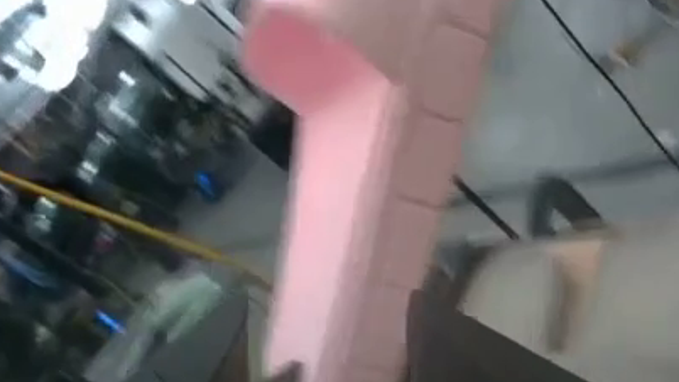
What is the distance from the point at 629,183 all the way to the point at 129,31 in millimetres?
4157

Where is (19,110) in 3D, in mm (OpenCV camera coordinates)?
(-2532, -639, 4116)

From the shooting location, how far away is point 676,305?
14.30 inches

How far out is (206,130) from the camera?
503.0 centimetres

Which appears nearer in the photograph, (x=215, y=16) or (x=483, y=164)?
(x=483, y=164)

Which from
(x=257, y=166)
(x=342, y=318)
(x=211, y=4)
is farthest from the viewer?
(x=257, y=166)

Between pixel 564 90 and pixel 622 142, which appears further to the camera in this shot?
pixel 564 90

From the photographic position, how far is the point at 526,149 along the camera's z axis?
7.919 feet

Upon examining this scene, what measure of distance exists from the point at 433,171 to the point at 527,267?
35.2 centimetres

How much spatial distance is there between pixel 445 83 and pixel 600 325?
0.978ft

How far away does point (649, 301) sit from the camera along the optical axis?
1.248 feet

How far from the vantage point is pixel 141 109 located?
15.775 ft

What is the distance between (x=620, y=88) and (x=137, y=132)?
3.923 meters

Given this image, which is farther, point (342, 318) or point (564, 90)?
point (564, 90)

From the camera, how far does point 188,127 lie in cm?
499.6

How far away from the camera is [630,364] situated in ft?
1.079

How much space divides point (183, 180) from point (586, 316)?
500.9 cm

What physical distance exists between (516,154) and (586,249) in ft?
6.754

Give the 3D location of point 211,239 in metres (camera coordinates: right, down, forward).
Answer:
(-1.203, 0.453, 5.035)

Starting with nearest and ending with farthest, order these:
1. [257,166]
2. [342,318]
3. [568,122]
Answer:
1. [342,318]
2. [568,122]
3. [257,166]

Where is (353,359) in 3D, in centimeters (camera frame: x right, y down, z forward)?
(0.4, 4.9, 15.9)

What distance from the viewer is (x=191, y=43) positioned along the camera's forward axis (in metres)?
4.773

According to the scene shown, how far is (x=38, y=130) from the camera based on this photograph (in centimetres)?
425.2
